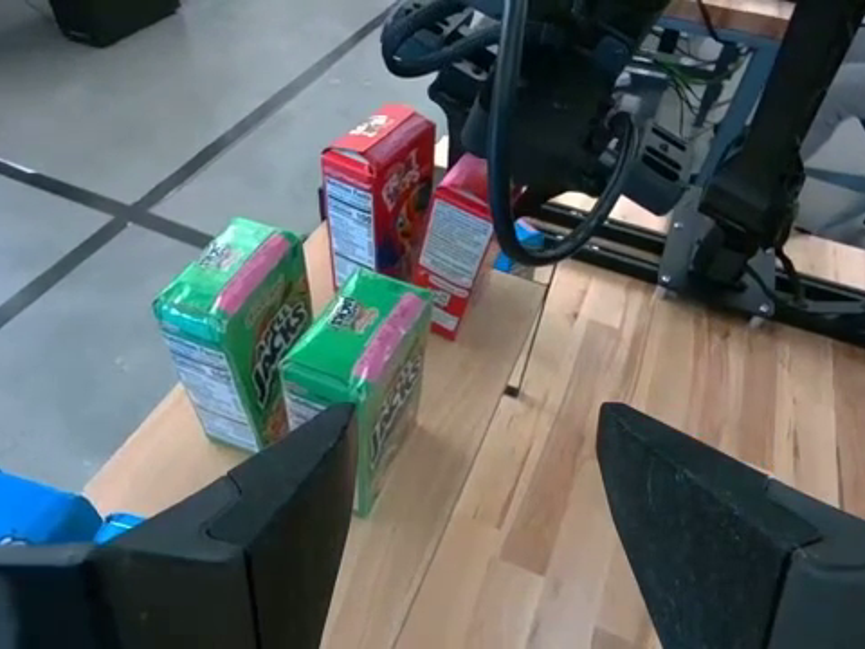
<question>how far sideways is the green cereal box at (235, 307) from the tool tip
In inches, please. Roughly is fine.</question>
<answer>4 to the left</answer>
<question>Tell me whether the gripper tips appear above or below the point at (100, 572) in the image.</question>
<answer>above</answer>
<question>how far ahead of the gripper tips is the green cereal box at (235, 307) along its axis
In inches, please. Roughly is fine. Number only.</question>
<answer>6</answer>
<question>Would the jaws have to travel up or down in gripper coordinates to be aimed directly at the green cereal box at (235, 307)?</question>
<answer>down</answer>
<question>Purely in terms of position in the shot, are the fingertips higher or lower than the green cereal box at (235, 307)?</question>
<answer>lower</answer>
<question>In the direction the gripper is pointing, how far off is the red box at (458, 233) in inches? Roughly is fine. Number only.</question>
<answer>10</answer>
